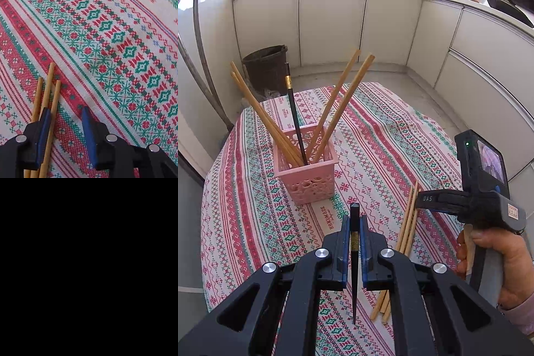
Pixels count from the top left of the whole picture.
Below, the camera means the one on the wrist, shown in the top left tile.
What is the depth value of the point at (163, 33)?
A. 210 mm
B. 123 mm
B. 123 mm
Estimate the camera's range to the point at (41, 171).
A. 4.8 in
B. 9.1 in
A. 4.8 in
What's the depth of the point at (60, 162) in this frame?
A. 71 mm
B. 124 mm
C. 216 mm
B. 124 mm
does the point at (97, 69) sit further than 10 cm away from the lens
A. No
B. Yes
B. Yes
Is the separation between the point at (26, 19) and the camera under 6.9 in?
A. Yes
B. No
A. Yes
